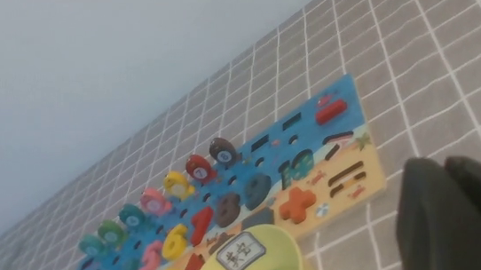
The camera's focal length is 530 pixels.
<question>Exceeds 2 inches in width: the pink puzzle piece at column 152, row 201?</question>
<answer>No</answer>
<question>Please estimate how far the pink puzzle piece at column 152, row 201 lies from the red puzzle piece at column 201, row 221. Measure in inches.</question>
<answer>3.7 inches</answer>
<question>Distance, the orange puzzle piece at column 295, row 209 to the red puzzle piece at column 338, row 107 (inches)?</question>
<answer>4.4 inches</answer>
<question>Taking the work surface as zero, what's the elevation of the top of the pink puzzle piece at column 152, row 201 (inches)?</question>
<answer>1.4 inches</answer>
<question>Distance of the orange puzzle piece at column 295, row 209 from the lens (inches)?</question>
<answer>17.4 inches</answer>
